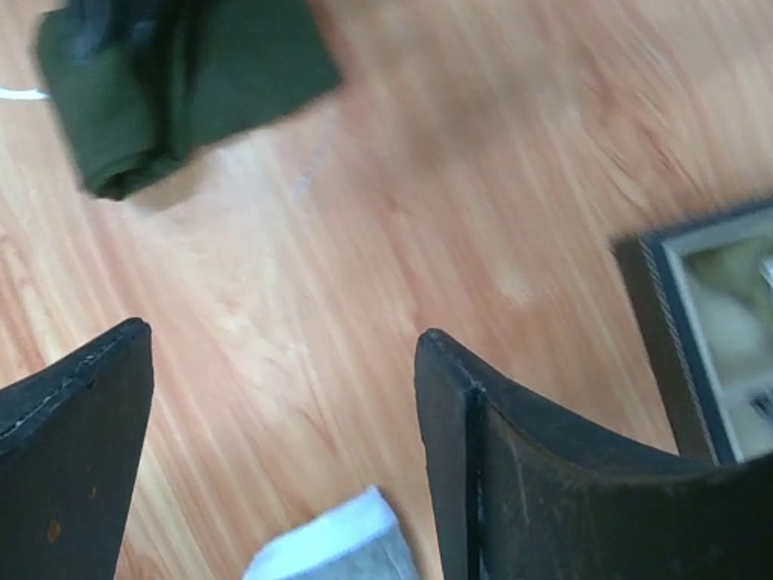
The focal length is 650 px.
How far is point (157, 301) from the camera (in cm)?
32.1
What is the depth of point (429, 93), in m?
0.299
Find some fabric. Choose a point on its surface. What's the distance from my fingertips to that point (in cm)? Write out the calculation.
Where the fingertips would meet: at (281, 339), depth ≈ 14.9 cm
Fabric: at (231, 66), depth ≈ 31.1 cm
Forward = object depth − fingertip depth = 31.1 − 14.9 = 16.2 cm
Right of the fingertips ≈ -3.0 cm
Down from the fingertips ≈ -11.1 cm
Total distance = √(forward² + right² + down²) = √(16.2² + (-3.0)² + (-11.1)²) = 19.9 cm
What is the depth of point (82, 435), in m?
0.102
